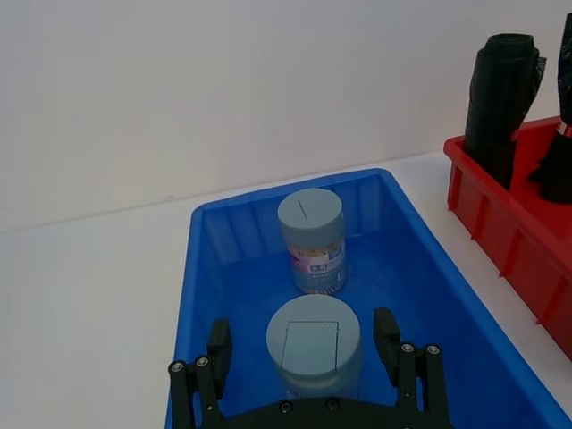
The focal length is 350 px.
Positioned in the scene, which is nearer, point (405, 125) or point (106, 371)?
point (106, 371)

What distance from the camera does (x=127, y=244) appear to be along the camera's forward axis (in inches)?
16.08

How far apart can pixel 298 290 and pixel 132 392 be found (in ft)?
0.500

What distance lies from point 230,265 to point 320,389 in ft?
0.652

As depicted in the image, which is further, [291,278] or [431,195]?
[431,195]

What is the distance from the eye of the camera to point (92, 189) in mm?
443

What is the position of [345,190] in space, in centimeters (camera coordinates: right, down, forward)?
(5.2, -1.7, 31.8)

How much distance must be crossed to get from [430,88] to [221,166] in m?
0.267

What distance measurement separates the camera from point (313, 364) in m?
0.160

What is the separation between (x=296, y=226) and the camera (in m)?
0.252

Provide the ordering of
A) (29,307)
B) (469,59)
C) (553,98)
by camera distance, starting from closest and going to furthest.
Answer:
1. (29,307)
2. (469,59)
3. (553,98)

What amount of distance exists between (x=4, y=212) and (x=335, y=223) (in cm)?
44.4

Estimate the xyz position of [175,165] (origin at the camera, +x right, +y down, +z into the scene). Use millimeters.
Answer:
(-138, -54, 435)

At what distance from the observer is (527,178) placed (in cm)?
35.8

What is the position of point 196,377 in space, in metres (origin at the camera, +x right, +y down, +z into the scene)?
(-0.041, 0.076, 0.158)

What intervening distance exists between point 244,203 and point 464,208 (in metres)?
0.212

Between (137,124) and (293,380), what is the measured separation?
0.342 metres

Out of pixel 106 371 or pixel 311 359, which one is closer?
pixel 311 359

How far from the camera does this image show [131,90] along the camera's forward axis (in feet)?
1.230

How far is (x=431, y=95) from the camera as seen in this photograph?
1.357 ft

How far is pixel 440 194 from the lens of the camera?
39.2 cm

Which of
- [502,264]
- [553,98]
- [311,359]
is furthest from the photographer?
[553,98]

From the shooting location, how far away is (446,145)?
335 mm
